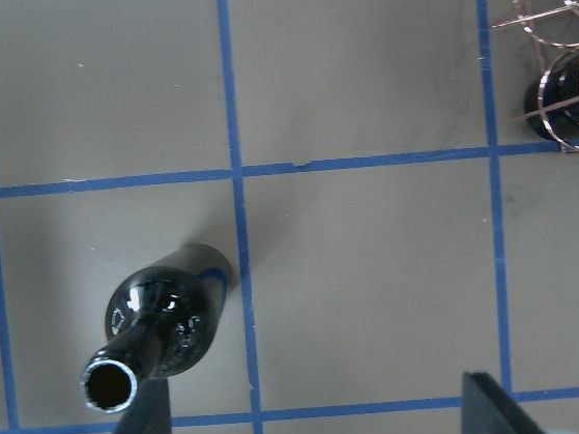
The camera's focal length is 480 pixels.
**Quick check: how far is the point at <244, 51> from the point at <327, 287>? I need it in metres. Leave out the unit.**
0.239

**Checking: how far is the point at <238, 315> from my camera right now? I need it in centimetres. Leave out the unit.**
46.7

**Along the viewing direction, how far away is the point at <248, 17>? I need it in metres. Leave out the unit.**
0.447

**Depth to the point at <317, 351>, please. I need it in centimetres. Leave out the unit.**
47.1

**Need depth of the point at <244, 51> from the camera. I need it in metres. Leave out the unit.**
0.449

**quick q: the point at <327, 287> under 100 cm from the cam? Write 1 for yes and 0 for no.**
1

